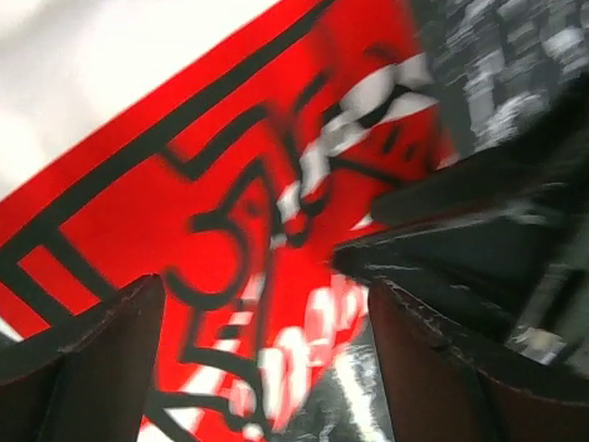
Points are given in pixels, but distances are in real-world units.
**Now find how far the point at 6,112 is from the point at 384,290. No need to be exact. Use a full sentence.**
The direct distance between the point at 384,290 and the point at 6,112 works out to 0.14 m.

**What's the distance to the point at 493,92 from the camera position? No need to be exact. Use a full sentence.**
The depth of the point at 493,92 is 0.32 m.

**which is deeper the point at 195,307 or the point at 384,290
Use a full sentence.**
Of the point at 195,307 and the point at 384,290, the more distant from the viewpoint is the point at 195,307.

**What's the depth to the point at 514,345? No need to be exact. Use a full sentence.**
The depth of the point at 514,345 is 0.18 m.

